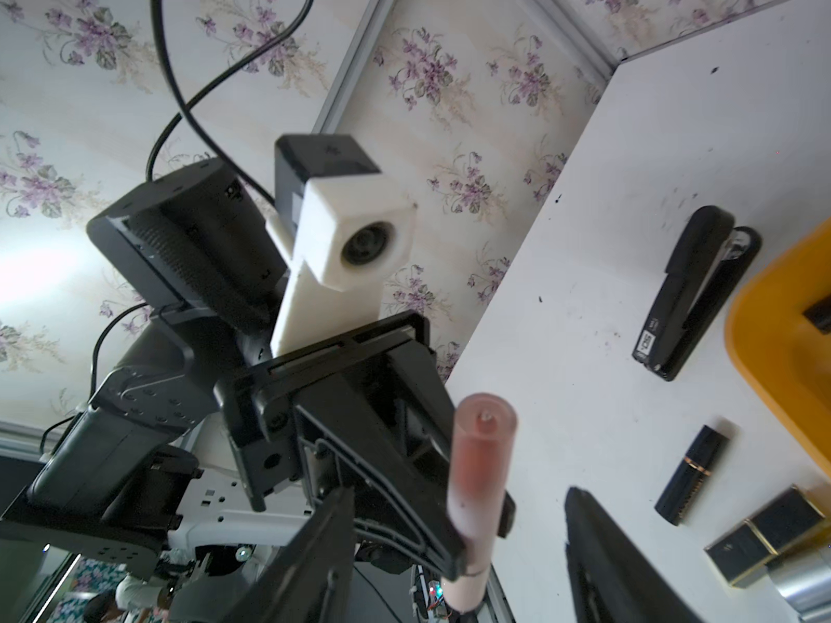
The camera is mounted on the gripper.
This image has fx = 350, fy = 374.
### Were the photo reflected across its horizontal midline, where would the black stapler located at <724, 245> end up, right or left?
right

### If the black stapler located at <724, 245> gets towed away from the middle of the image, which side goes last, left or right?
left

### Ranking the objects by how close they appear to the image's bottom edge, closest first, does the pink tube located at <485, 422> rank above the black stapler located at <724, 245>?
yes

